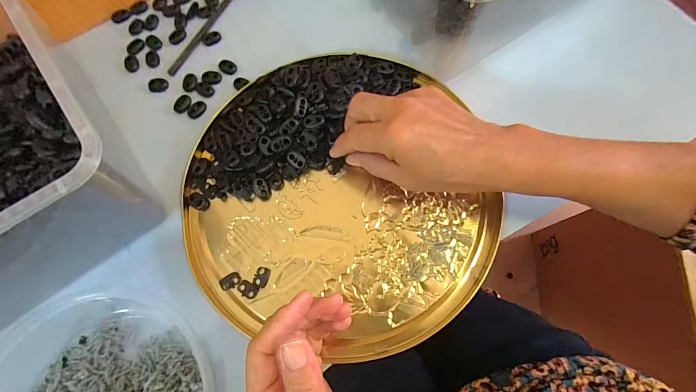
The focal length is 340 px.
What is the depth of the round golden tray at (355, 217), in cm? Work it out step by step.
Edges: (181, 209), (503, 207)
Physical size ≈ 30.3 cm
Size in pixels = √((503 - 181)² + (209 - 207)²) = 322 px
Distance = focal length × physical size / size in pixels = 340 × 30.3 / 322 = 32.0 cm
